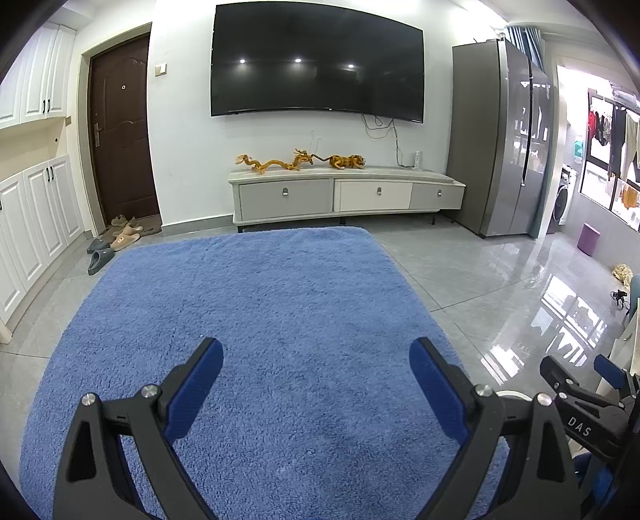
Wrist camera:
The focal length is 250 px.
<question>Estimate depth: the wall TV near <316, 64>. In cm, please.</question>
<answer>119.1 centimeters.</answer>
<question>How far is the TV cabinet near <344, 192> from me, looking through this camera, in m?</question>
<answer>1.526 meters.</answer>
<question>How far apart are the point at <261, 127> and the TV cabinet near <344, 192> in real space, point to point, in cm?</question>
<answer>71.7 centimeters.</answer>
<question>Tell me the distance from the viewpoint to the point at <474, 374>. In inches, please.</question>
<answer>27.3 inches.</answer>
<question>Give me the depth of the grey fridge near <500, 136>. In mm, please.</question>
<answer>1242 millimeters.</answer>
